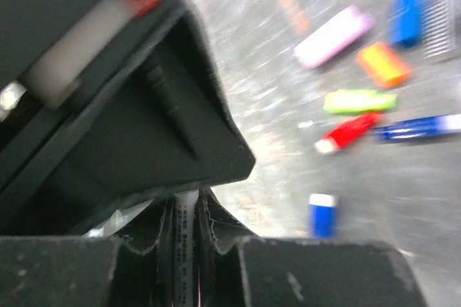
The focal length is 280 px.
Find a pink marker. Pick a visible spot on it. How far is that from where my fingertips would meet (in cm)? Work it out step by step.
Where the fingertips would meet: pixel (186, 187), depth: about 15.0 cm
Pink marker: pixel (351, 22), depth: about 20.2 cm
Forward = object depth - fingertip depth = 20.2 - 15.0 = 5.2 cm
Right of the fingertips: about 12.0 cm
Down from the fingertips: about -11.4 cm
Distance = sqrt(forward^2 + right^2 + down^2) = sqrt(5.2^2 + 12.0^2 + (-11.4)^2) = 17.3 cm
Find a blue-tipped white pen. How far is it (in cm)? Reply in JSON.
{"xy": [443, 125], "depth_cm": 16.5}
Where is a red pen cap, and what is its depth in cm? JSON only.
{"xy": [351, 128], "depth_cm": 19.5}
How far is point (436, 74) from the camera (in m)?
0.170
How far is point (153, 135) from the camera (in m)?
0.094
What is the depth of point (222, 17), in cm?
27.5
